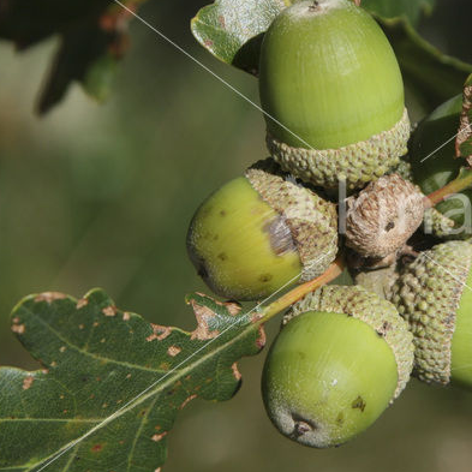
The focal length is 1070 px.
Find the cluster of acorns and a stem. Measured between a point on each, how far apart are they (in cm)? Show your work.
Cluster of acorns: pixel (382, 243), depth ≈ 14.0 cm
Stem: pixel (299, 292), depth ≈ 14.4 cm
Difference across the image ≈ 1.3 cm
Depth difference = 14.4 - 14.0 = 0.4 cm
Distance = √(difference across the image² + depth difference²) = √(1.3² + 0.4²) = 1.4 cm
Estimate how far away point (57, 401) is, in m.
0.14
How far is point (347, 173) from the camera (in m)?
0.14
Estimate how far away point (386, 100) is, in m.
0.14
